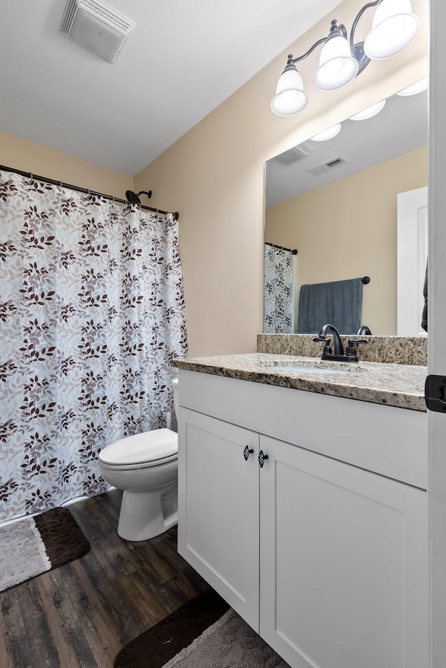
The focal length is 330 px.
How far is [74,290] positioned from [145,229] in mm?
676

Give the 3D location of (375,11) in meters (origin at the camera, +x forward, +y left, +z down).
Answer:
(1.30, -0.61, -1.29)

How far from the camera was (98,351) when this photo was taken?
212cm

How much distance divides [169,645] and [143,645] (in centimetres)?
9

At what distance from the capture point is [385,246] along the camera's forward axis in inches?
52.2

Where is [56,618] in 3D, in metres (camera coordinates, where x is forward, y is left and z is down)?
(1.20, 0.62, 1.05)

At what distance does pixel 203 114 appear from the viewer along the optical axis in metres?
2.14

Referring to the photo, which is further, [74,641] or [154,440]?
[154,440]

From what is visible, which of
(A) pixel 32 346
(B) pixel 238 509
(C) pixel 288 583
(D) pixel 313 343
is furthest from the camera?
(A) pixel 32 346

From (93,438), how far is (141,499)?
0.65m

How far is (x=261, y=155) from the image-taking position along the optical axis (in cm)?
178

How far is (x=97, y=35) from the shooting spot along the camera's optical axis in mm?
1552

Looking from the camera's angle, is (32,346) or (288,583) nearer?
(288,583)

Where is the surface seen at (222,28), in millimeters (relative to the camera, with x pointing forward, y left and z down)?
(1538, 2, -1444)

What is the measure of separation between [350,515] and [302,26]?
2.02m

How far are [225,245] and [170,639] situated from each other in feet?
6.06

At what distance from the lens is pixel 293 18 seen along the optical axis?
58.4 inches

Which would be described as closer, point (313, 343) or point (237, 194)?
point (313, 343)

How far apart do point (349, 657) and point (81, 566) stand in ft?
3.89

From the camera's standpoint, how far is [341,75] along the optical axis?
133cm

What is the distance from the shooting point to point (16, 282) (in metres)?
1.84

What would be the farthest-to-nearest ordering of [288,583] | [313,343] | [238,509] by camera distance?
[313,343] > [238,509] > [288,583]

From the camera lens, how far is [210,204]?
7.00 feet
